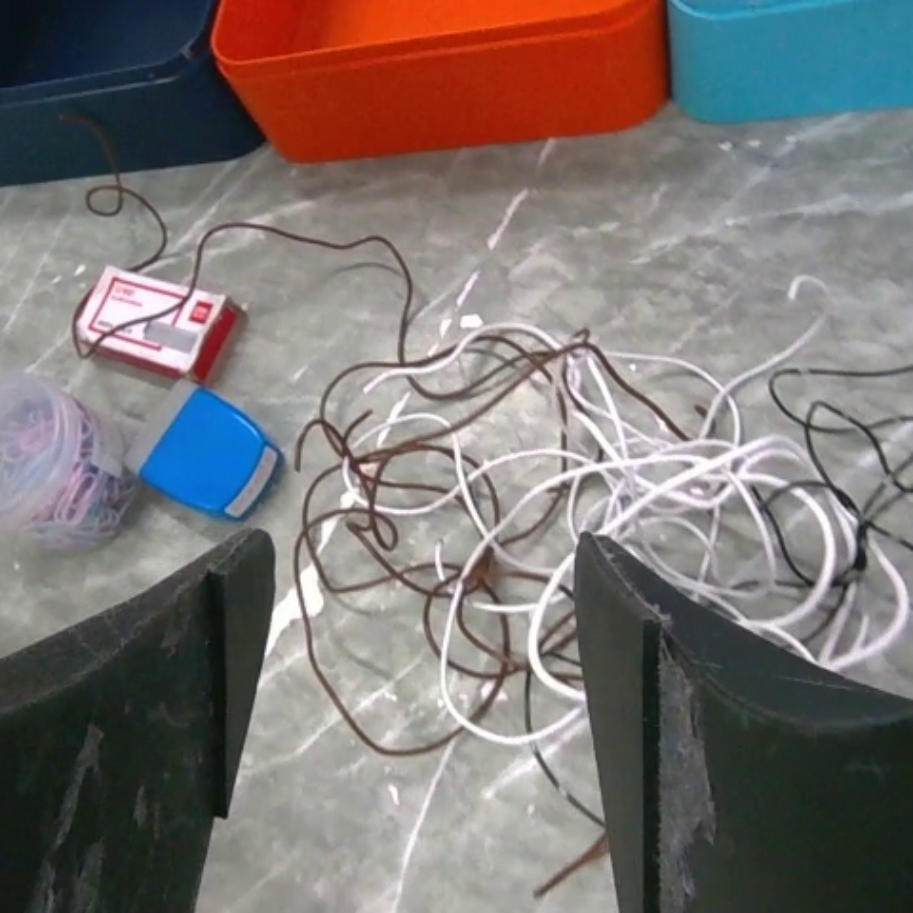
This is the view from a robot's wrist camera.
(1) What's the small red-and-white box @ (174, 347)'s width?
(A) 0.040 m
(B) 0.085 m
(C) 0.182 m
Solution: A
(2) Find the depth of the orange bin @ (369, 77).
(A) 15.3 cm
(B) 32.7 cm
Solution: B
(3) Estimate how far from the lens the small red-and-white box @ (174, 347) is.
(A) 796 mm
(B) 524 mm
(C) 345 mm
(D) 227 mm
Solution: C
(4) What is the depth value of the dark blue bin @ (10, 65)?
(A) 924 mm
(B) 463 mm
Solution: B
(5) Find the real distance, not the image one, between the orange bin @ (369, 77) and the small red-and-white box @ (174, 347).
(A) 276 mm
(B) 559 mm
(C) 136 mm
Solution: C
